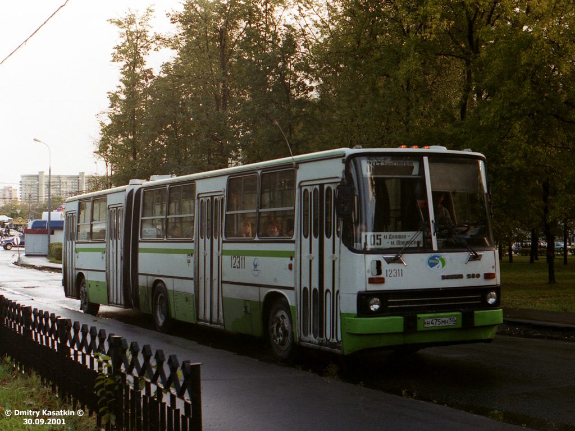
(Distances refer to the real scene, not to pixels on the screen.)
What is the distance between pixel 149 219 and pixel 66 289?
6102 millimetres

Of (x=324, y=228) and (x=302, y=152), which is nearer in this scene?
(x=324, y=228)

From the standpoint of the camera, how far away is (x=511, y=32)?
1916cm

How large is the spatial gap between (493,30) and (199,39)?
80.5 ft

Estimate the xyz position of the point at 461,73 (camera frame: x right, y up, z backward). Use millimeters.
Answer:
(7007, 5717, -28406)

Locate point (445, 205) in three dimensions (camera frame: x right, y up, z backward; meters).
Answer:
(2.08, 0.13, -9.28)

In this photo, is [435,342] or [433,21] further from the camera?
[433,21]

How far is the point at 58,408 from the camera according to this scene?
6.71 m

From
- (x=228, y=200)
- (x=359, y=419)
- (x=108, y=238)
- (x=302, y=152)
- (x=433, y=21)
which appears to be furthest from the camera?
(x=302, y=152)

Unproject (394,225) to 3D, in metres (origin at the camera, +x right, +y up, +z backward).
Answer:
(1.36, -0.12, -8.94)

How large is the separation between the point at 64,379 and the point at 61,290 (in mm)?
19920

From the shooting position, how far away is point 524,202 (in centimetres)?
2252

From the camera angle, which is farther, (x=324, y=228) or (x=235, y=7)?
(x=235, y=7)

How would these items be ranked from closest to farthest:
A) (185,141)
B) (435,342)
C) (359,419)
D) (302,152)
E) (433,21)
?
(359,419) → (435,342) → (433,21) → (302,152) → (185,141)

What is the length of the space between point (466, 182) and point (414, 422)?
164 inches

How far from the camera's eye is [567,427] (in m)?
6.51

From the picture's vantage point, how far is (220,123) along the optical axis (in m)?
36.3

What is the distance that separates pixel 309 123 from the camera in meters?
33.6

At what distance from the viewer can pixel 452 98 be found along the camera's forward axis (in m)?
27.0

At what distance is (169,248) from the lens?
14.0 metres

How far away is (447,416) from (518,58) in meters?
13.8

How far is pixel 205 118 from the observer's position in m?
36.3

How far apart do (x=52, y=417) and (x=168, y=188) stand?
8.38m
